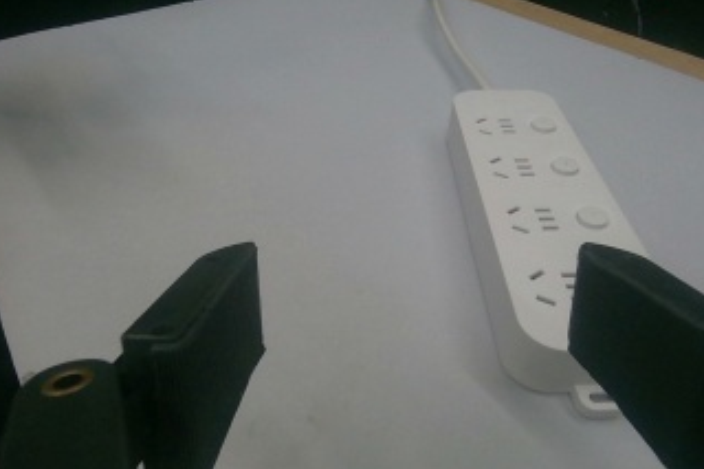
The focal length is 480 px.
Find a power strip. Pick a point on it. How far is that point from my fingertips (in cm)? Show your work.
Where the fingertips would meet: at (402, 269), depth ≈ 11.2 cm
Power strip: at (542, 208), depth ≈ 23.1 cm
Forward = object depth - fingertip depth = 23.1 - 11.2 = 11.9 cm
Right of the fingertips ≈ 7.7 cm
Down from the fingertips ≈ -2.3 cm
Straight-line distance = sqrt(forward^2 + right^2 + down^2) = sqrt(11.9^2 + 7.7^2 + (-2.3)^2) = 14.4 cm
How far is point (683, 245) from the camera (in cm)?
25.6
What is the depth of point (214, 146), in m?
0.324
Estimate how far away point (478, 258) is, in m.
0.239
